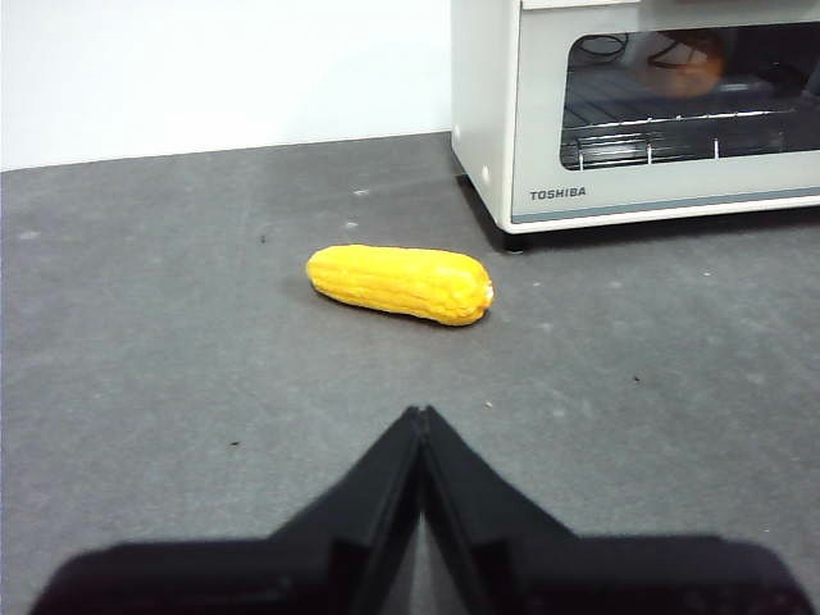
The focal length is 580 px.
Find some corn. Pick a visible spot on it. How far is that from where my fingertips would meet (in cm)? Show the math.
Where the fingertips would meet: pixel (424, 447), depth ≈ 12.3 cm
Corn: pixel (442, 287), depth ≈ 35.3 cm
Forward = object depth − fingertip depth = 35.3 − 12.3 = 23.0 cm
Right of the fingertips ≈ 1.3 cm
Down from the fingertips ≈ -4.2 cm
Total distance = √(forward² + right² + down²) = √(23.0² + 1.3² + (-4.2)²) = 23.4 cm
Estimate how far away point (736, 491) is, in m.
0.26
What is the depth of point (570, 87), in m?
0.38
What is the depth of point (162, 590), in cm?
5.2
